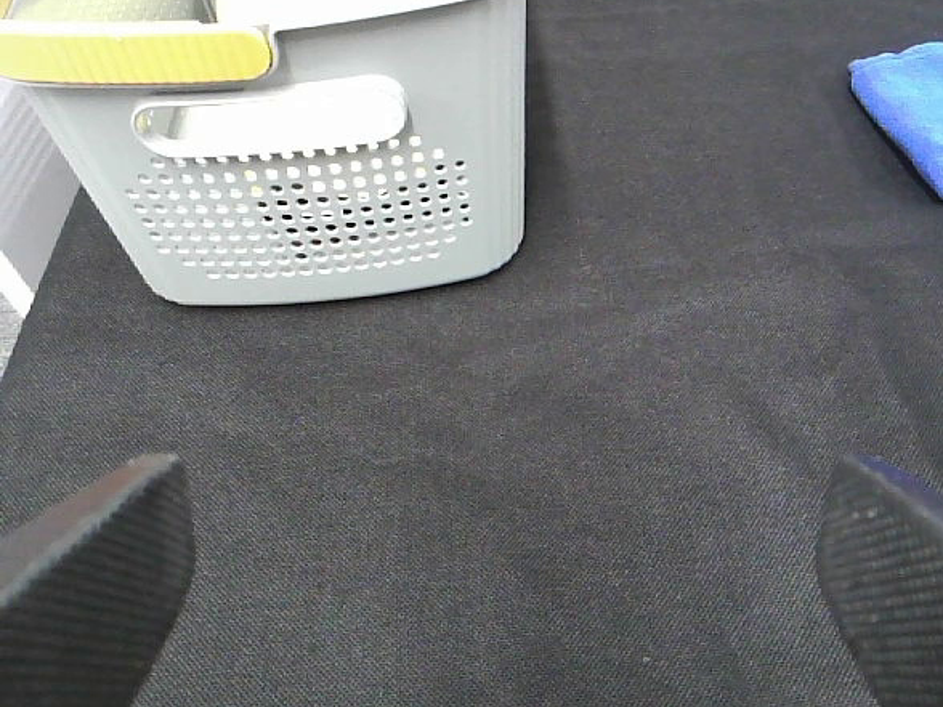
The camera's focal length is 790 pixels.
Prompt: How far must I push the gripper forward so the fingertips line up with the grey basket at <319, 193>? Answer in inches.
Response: Around 10.2 inches.

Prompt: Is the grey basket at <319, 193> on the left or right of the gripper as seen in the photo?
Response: Left.

